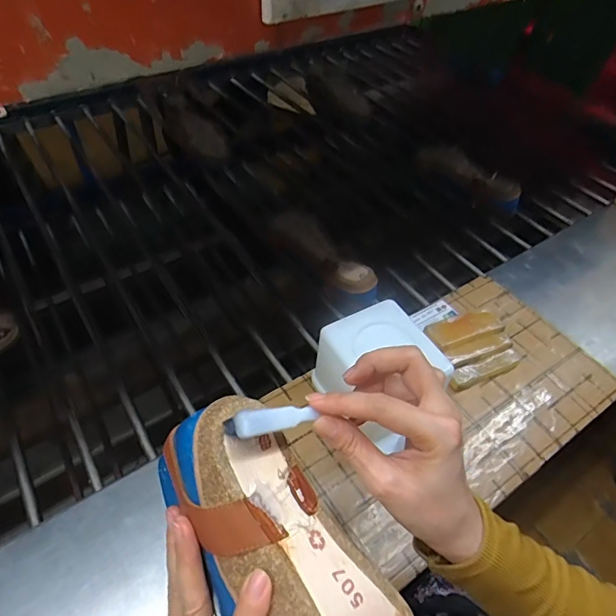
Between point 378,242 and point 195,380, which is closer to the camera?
point 378,242

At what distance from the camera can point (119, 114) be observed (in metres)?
1.036

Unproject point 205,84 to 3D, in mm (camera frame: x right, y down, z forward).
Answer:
(-272, -589, 1173)

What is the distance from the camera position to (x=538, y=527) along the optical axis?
3.923 ft

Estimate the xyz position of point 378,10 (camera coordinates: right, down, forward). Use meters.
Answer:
(0.047, -0.199, 0.299)

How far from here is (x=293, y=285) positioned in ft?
3.098

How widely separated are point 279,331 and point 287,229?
30.0 centimetres

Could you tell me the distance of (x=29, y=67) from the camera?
0.209 metres

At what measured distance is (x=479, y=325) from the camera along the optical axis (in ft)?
1.816

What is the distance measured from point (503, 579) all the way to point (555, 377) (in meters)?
0.342

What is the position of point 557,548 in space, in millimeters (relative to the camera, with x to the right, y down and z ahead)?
(676, 654, 1203)

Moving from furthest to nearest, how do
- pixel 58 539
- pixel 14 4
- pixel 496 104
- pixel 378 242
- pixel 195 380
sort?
pixel 496 104 → pixel 195 380 → pixel 378 242 → pixel 58 539 → pixel 14 4

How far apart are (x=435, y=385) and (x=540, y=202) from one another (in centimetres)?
78.1

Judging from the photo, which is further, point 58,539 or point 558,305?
point 558,305

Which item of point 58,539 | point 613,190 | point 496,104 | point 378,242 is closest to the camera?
point 58,539

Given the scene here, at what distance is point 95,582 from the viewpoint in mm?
392

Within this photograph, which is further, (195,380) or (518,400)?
(195,380)

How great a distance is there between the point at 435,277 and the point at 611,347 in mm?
260

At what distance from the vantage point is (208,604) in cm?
23.9

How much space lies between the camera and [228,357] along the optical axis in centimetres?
96.8

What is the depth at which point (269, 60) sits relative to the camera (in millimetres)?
1256

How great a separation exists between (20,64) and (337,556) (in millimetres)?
296

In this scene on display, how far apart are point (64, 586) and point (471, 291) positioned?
23.29 inches
